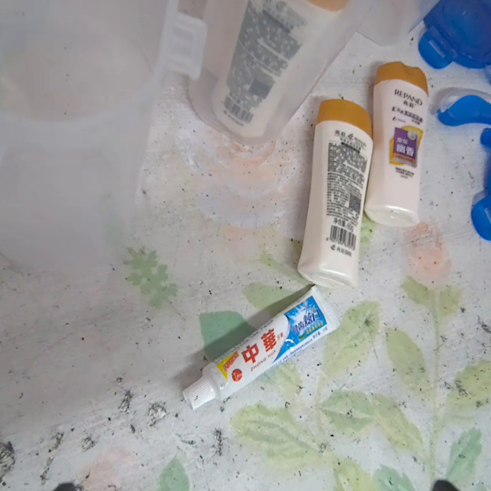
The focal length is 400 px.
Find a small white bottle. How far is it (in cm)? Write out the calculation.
Location: (398, 83)
Opposite edges: (391, 226), (403, 64)
Size in the image = √((403 − 391)² + (226 − 64)²) = 162 px
True size ≈ 12.2 cm
Distance = focal length × true size ÷ size in the image = 400 × 12.2 ÷ 162 = 30.1 cm
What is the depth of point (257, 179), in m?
0.26
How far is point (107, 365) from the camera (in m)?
0.20
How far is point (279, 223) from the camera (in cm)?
25.5
